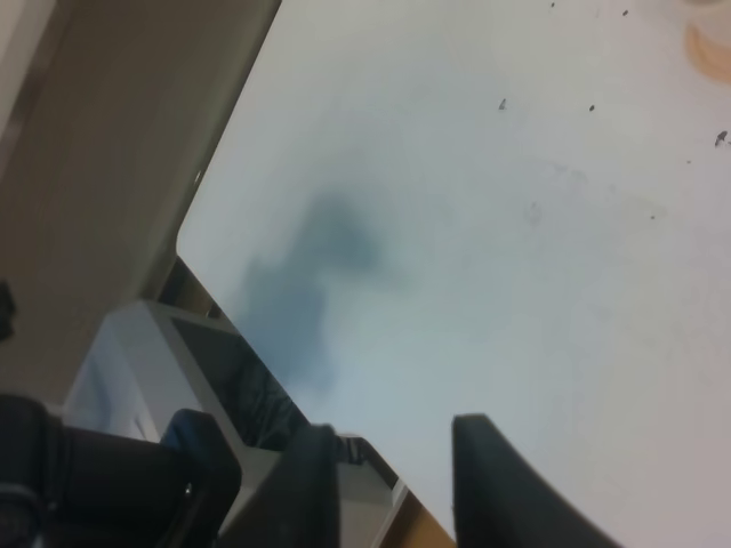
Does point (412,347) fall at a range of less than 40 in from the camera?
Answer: Yes.
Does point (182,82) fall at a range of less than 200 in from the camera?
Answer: Yes.
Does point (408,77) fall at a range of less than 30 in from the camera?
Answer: Yes.
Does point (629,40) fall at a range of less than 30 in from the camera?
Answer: Yes.
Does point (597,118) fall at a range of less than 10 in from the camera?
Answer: No.
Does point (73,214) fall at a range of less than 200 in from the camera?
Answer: Yes.
